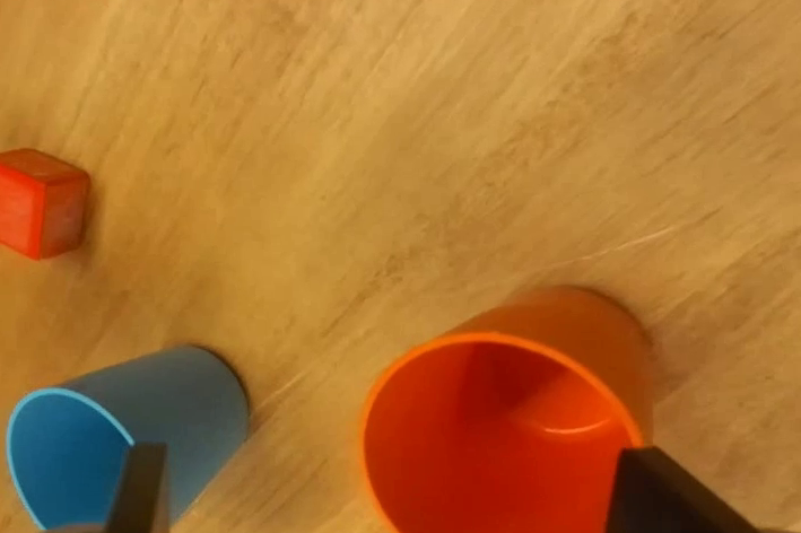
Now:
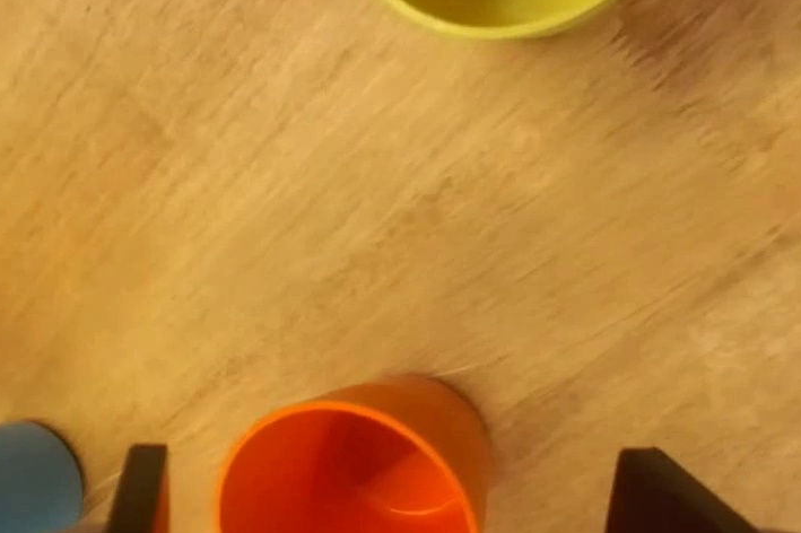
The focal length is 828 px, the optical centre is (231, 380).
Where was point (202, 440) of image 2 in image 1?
[367, 346]
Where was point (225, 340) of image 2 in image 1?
[383, 236]
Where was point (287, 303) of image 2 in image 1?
[449, 186]
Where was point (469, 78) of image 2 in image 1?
out of view
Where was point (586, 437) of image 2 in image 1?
out of view
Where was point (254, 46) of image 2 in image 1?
out of view
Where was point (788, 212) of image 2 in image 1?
out of view
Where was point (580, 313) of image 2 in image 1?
out of view
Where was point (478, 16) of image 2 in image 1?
out of view
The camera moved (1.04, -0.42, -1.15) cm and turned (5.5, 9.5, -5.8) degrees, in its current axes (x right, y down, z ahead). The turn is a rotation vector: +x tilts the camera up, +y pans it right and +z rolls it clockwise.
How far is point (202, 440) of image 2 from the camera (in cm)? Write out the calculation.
Match in image 1: (367, 346)
Lens distortion: small
Corrected for the turn = (367, 346) rotated by (-5.5, -9.5, 5.8) degrees = (227, 432)
Parallax in x = 227 - 202 = 25 px
Pixels from centre = 227 - 231 = -4 px
Depth = (focal length · move right - pixels from centre · move ahead) / parallax = (828 · 1.04 - (-4) · (-1.15)) / 25 = (861.12 - 4.6) / 25 = 856.52 / 25 = 34.3 cm
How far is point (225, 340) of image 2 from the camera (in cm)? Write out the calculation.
Match in image 1: (383, 236)
Lens distortion: small
Corrected for the turn = (383, 236) rotated by (-5.5, -9.5, 5.8) degrees = (253, 327)
Parallax in x = 253 - 225 = 28 px
Pixels from centre = 253 - 231 = 22 px
Depth = (focal length · move right - pixels from centre · move ahead) / parallax = (828 · 1.04 - 22 · (-1.15)) / 28 = (861.12 - (-25.3)) / 28 = 886.42 / 28 = 31.7 cm
